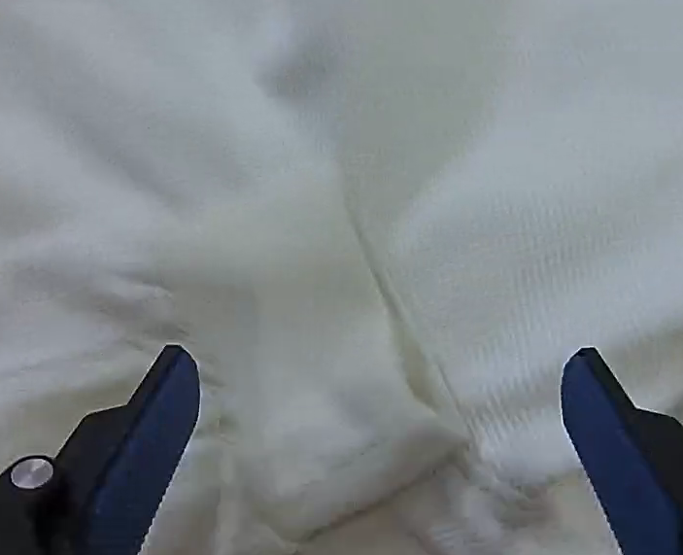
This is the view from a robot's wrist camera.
Input: Say the depth of the point at (x=81, y=546).
Output: 7.7 centimeters
Input: Need the closer of the point at (x=509, y=429) and the point at (x=62, y=287) to the camera.
Output: the point at (x=509, y=429)
Input: how far away is the point at (x=197, y=149) from the point at (x=68, y=357)
Output: 9.1 centimeters
Input: Is the point at (x=90, y=433) in excess of 7 centimeters from the lens?
Output: yes
Input: For this image, determine the depth of the point at (x=392, y=52).
Output: 21.4 centimeters
Input: So how far is the point at (x=90, y=433) from the point at (x=62, y=287)?
Output: 13.0 centimeters
Input: Find the distance between the point at (x=197, y=149) and the camera.
Output: 21.1 centimeters
